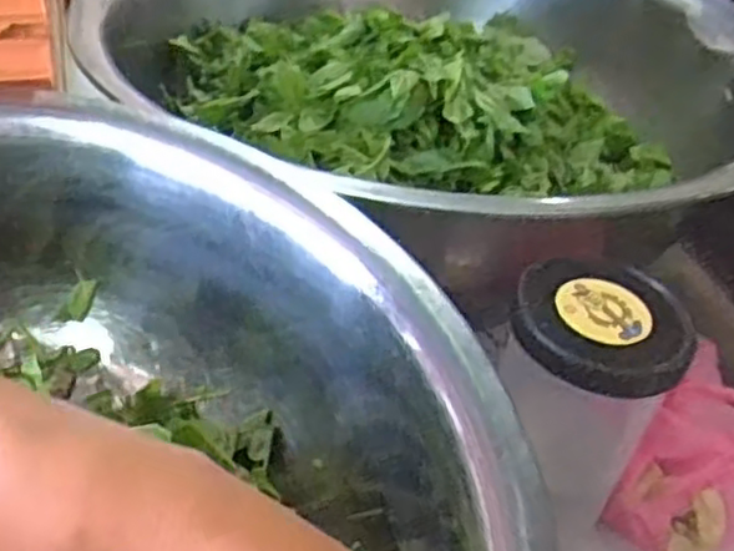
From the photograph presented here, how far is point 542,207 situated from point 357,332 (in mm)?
143

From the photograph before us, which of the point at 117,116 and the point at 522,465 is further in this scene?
the point at 117,116

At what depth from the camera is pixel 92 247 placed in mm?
579

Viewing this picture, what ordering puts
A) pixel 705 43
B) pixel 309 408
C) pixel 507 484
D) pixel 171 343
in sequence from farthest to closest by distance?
pixel 705 43, pixel 171 343, pixel 309 408, pixel 507 484

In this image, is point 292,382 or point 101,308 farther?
point 101,308

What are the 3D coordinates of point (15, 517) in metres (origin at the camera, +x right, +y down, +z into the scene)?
(-0.102, 0.070, 0.241)

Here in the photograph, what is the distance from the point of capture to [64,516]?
24.2 centimetres

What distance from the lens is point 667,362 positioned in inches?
17.54

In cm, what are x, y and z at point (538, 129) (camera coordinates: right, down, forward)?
(13.4, -11.6, 70.3)

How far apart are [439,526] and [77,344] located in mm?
291

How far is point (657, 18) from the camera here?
2.997 feet

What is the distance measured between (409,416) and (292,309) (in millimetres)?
105

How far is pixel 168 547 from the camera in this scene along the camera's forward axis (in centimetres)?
25.2

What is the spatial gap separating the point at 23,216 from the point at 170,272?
0.387 feet

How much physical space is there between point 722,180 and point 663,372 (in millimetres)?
207

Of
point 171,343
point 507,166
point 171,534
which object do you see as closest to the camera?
point 171,534

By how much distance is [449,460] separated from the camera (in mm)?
429

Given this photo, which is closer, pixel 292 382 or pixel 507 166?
pixel 292 382

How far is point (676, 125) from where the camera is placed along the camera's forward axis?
889 mm

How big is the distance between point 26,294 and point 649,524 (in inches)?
17.04

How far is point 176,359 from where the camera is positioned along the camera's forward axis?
0.575m

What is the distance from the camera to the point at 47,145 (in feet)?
1.815

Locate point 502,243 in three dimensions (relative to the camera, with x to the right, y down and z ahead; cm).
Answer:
(10.9, -2.6, 72.4)
